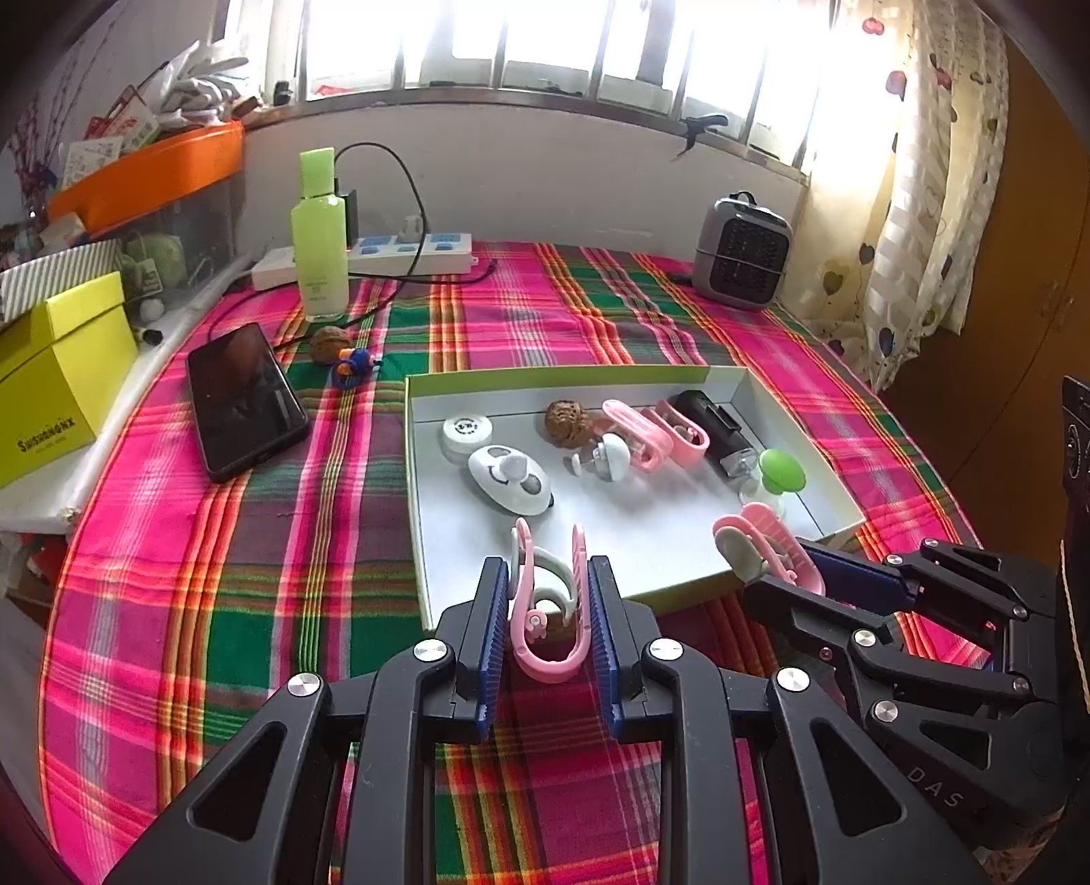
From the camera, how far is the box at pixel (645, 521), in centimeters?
21.7 cm
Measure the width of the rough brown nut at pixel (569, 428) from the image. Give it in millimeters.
26 mm
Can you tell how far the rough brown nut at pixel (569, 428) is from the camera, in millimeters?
230 mm
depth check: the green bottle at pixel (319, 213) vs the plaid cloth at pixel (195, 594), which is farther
the green bottle
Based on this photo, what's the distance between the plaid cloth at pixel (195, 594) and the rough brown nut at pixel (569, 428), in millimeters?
222 mm
